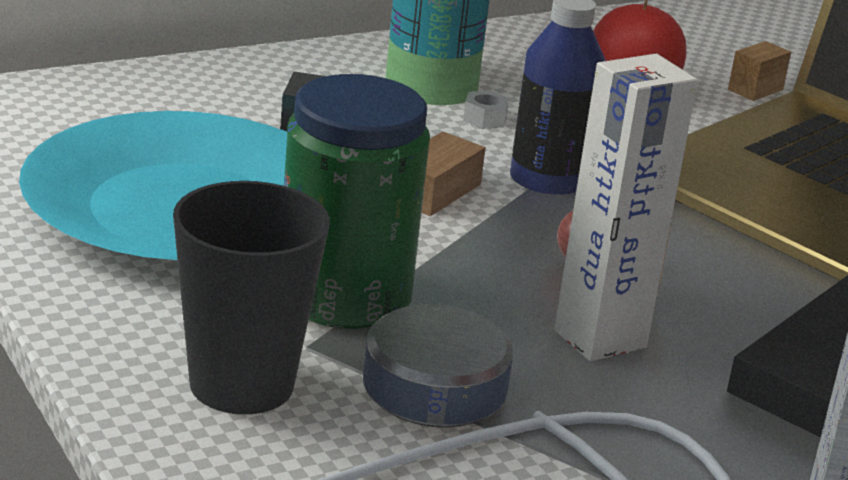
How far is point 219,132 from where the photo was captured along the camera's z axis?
125.6 centimetres

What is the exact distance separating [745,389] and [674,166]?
0.463 ft

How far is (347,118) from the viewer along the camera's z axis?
3.308 ft

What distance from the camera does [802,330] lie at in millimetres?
1069

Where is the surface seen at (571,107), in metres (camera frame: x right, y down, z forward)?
(0.104, -0.093, 1.223)

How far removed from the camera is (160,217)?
1164mm

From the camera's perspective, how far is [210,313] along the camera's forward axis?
945 millimetres

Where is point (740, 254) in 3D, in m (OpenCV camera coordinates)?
(0.219, 0.010, 1.204)

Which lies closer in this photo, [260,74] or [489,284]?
[489,284]

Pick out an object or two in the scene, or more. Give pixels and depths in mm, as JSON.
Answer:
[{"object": "cup", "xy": [247, 290], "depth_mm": 930}, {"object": "block", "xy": [759, 70], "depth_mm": 1435}]

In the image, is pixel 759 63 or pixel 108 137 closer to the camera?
pixel 108 137

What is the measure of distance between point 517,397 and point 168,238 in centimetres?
26.9

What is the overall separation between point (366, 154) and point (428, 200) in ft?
0.671

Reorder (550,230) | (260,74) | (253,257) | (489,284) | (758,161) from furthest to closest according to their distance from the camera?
(260,74) → (758,161) → (550,230) → (489,284) → (253,257)

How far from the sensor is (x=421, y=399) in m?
0.973

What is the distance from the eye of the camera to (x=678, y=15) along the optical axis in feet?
5.273

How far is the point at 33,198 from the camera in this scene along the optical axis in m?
1.132

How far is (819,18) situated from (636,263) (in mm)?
470
